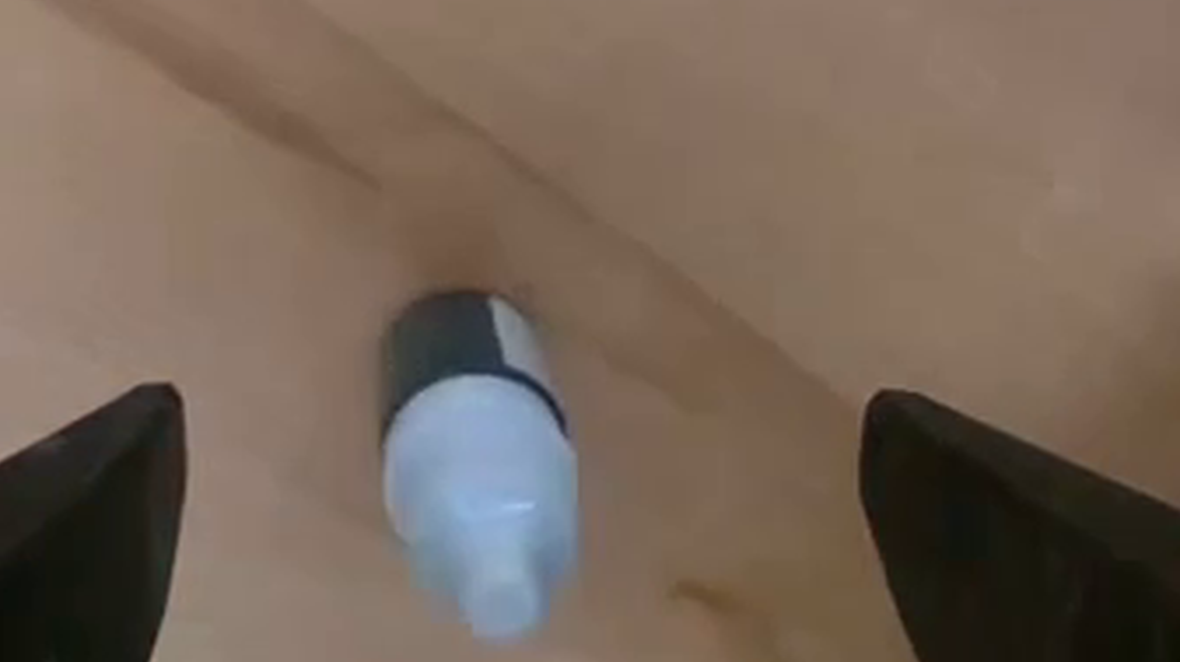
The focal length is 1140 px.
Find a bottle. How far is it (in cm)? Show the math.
Location: (481, 464)
Edge pixels: (383, 465), (572, 465)
Apparent span = 572 - 383 = 189 px
True span: about 1.8 cm
Depth = focal length * true span / apparent span = 1140 * 1.8 / 189 = 10.9 cm
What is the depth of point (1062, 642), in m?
0.08
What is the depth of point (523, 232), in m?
0.13
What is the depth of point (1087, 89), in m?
0.13
